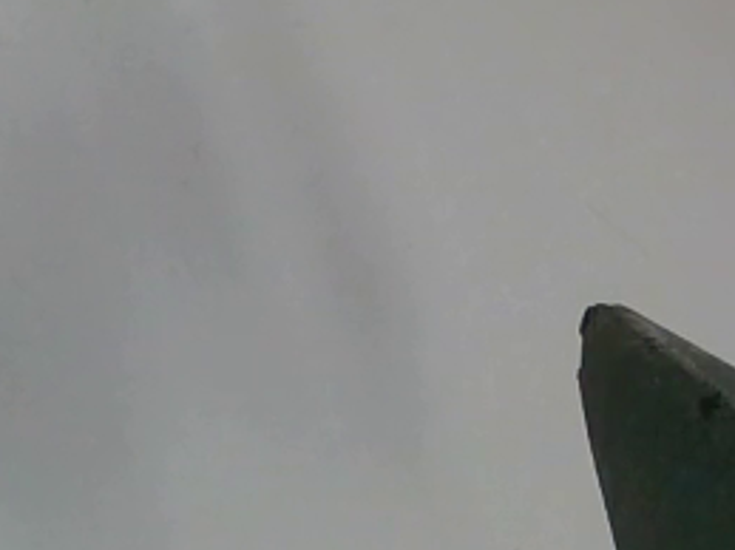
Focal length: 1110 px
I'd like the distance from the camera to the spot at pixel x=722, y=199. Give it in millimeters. It's about 332mm away.
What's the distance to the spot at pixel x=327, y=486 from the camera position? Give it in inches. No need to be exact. It's roughly 12in from the lens.
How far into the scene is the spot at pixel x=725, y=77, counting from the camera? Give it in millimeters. It's roughly 332mm from the lens.
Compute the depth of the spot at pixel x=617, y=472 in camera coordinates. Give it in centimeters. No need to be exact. I'd estimate 14cm.
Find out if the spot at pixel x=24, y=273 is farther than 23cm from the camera yes
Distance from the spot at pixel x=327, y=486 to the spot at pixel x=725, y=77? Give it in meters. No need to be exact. Straight line: 0.17m.
